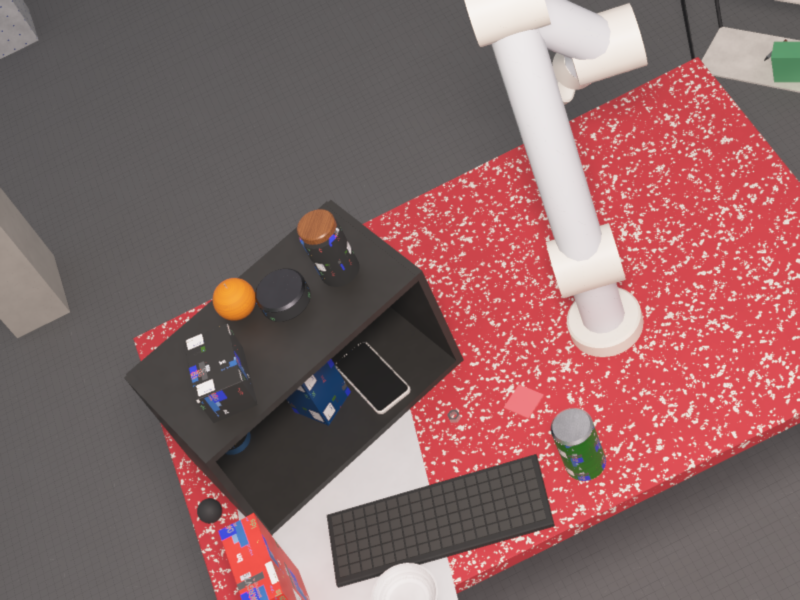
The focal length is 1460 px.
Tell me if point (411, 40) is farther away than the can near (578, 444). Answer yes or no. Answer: yes
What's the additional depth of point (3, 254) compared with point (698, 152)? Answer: About 115cm further away.
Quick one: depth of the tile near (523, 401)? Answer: 242cm from the camera.
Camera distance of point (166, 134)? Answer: 431cm or so.
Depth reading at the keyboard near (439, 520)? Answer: Estimated at 232cm.
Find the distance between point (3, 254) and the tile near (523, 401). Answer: 185cm or so.
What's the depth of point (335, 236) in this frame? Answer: That's 225cm.
